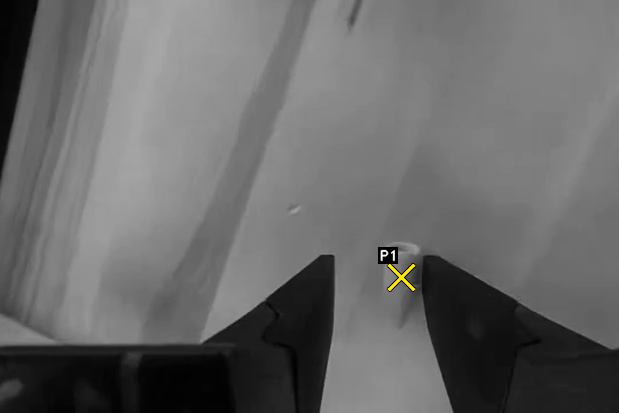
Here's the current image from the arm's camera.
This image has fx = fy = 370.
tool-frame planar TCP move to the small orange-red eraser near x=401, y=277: Right: 6 mm / down: 3 mm
